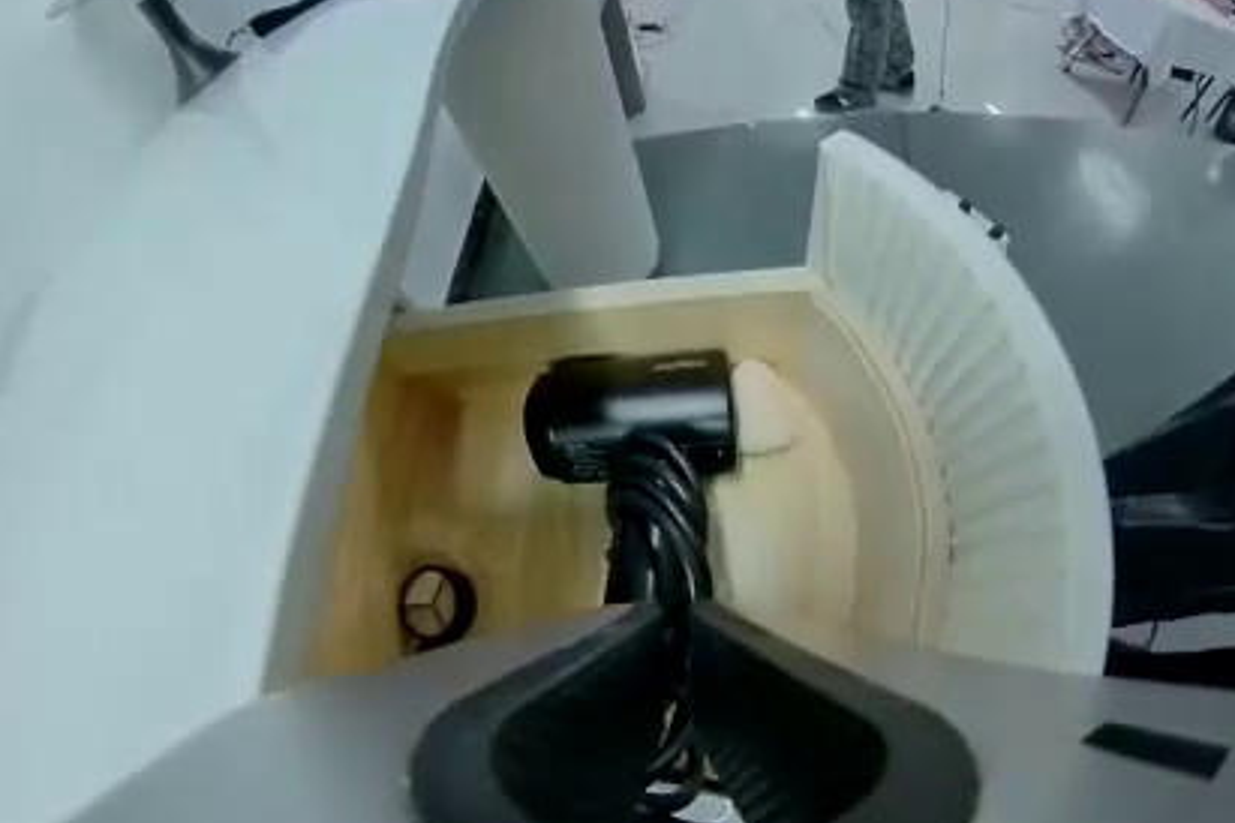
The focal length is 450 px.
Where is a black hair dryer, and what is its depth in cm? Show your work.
Location: (635, 416)
Endpoints: (523, 422), (733, 411)
Size in pixels = sqrt((733 - 523)**2 + (422 - 411)**2) = 210 px
True size ~ 11.4 cm
Distance = focal length * true size / size in pixels = 450 * 11.4 / 210 = 24.4 cm
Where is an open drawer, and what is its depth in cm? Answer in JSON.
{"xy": [446, 494], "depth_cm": 29.2}
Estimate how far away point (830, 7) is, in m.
2.105
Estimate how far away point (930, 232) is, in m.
0.137
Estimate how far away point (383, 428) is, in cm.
26.7
